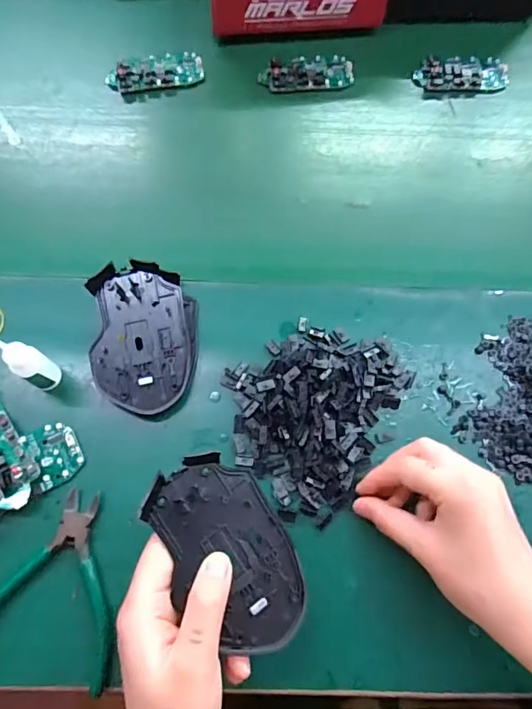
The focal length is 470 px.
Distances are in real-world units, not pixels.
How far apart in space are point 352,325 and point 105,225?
247 mm

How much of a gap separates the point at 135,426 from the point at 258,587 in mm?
152

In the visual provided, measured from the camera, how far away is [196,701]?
0.779 feet

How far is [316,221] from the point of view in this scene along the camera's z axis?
0.442 metres

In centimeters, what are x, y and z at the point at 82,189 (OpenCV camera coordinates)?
(-17.4, -15.6, 44.8)

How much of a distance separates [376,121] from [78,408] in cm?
39.8

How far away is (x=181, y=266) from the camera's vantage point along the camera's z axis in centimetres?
42.5

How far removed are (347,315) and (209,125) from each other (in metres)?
0.249

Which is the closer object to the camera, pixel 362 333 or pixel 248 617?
pixel 248 617

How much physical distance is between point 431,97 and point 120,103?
32.6cm

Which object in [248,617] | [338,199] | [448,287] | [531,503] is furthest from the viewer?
[338,199]

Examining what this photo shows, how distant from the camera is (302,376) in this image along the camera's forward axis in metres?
0.358

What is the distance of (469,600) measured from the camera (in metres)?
0.275

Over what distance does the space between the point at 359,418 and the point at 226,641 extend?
0.577 ft

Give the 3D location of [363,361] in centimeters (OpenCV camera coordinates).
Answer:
(7.7, 0.5, 37.5)

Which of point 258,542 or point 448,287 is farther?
point 448,287

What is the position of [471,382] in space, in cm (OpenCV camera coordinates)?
(16.6, 2.2, 38.2)

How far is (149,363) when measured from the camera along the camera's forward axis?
0.363m

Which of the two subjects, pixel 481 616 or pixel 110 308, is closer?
pixel 481 616

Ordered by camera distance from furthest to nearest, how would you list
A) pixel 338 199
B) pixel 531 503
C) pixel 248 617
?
1. pixel 338 199
2. pixel 531 503
3. pixel 248 617

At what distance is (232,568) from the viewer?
0.906 ft

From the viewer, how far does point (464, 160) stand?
18.54 inches

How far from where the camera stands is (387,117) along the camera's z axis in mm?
485
